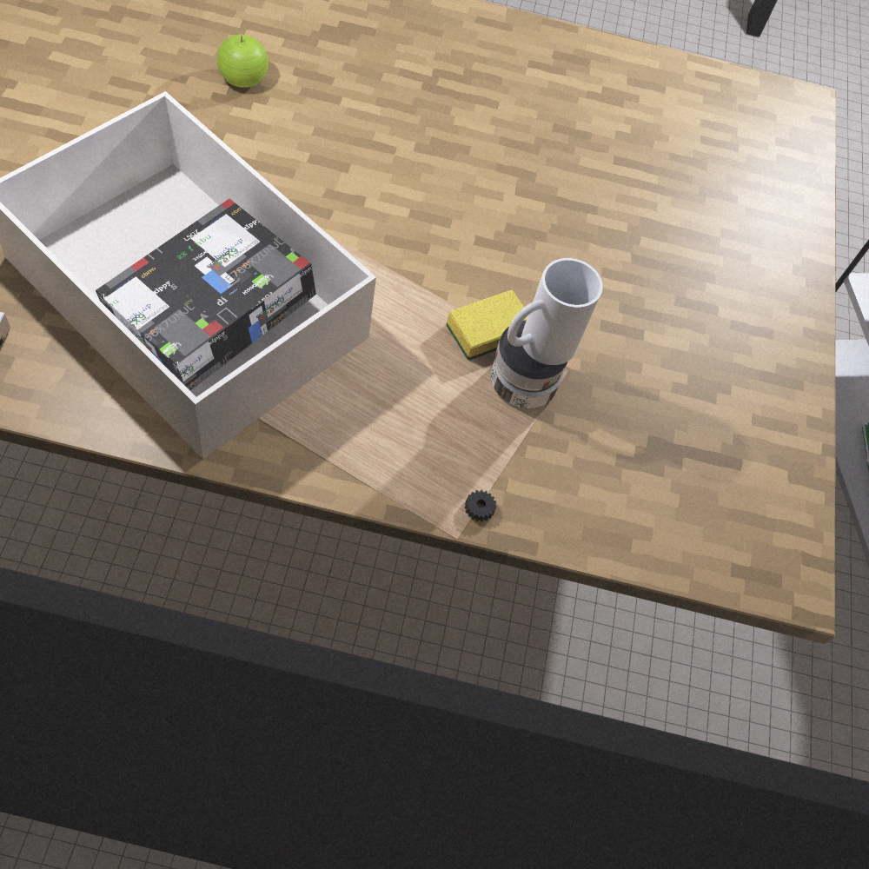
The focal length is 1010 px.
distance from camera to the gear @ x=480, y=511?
115.0 cm
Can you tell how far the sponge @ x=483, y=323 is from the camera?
126.2 cm
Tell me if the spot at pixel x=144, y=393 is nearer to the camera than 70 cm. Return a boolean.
false
